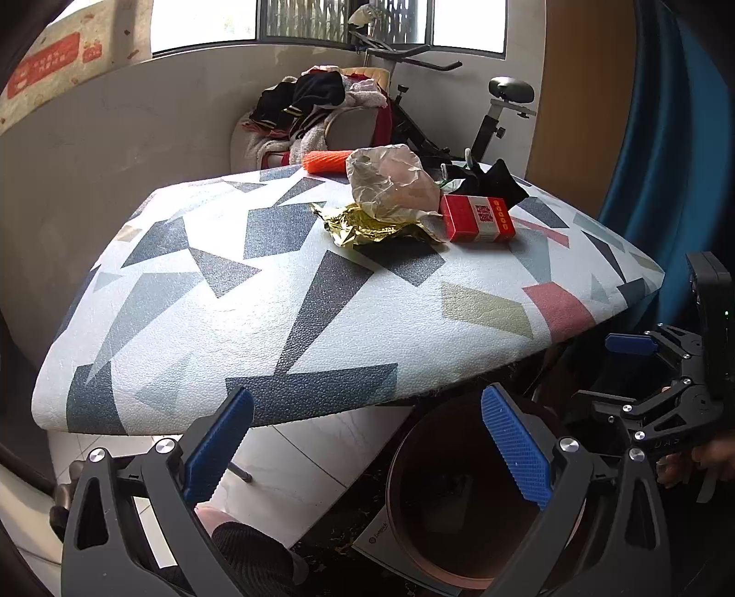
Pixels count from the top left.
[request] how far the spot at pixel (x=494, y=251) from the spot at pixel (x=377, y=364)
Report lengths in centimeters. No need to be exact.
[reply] About 22cm
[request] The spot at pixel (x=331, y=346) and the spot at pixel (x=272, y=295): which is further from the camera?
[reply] The spot at pixel (x=272, y=295)
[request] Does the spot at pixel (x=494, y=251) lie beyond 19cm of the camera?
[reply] Yep
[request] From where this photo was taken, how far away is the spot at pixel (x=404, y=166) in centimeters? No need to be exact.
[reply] About 32cm
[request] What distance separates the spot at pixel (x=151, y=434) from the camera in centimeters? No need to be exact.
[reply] About 14cm
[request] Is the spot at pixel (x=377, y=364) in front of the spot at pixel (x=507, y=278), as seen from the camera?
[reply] Yep
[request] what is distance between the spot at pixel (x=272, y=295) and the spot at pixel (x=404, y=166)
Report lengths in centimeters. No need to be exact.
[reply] About 23cm
